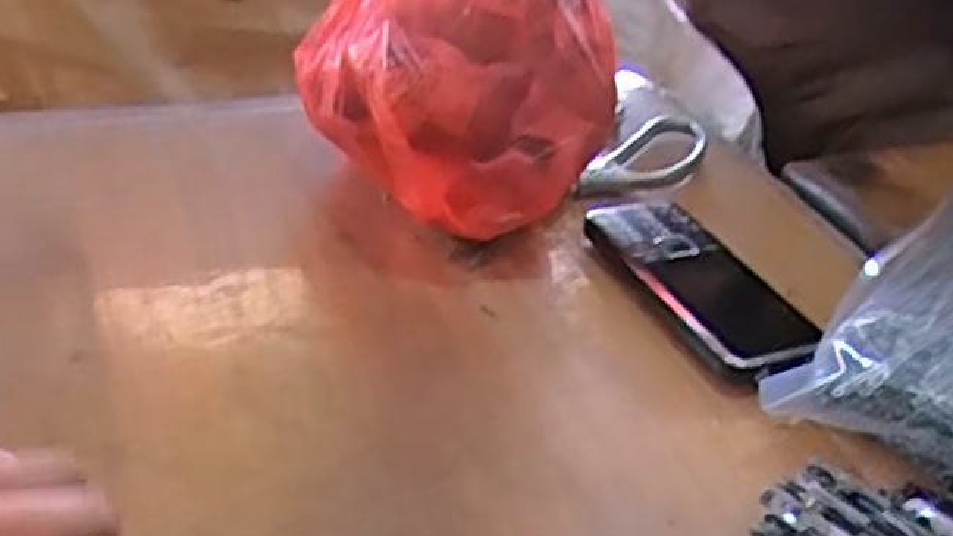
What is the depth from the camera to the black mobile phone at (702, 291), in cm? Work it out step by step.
Edge pixels: (599, 205), (787, 369)
Physical size across the line of sight ≈ 11.1 cm
Size in pixels = √((787 - 599)² + (369 - 205)²) = 249 px
Focal length ≈ 1020 px
Depth = focal length × physical size / size in pixels = 1020 × 11.1 / 249 = 45.5 cm
